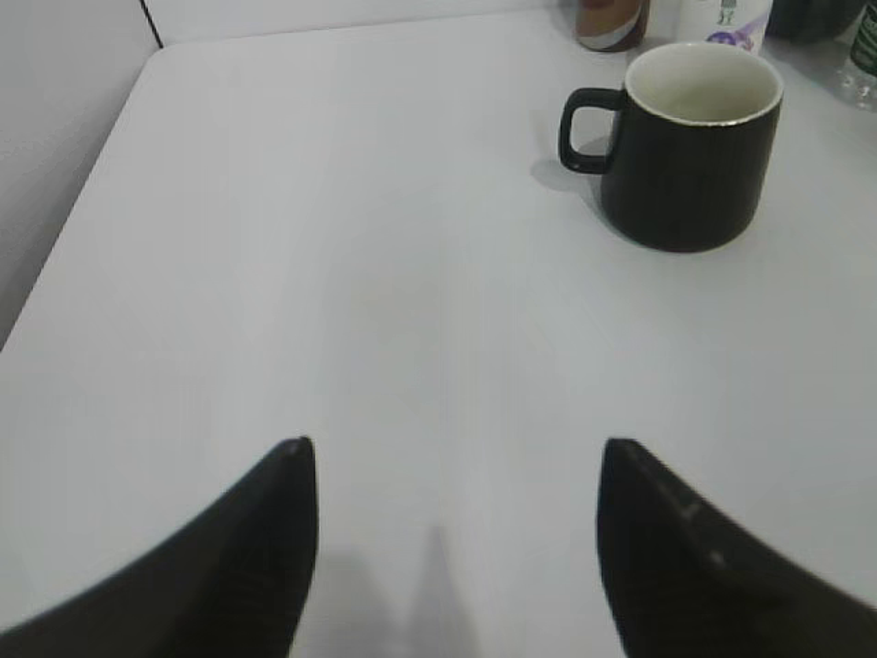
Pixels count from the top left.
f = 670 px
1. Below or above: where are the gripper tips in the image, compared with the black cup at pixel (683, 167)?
Below
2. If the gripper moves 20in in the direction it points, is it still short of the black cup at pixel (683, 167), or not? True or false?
False
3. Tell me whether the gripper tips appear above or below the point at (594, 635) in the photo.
Above
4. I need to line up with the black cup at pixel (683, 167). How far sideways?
Right: 122mm
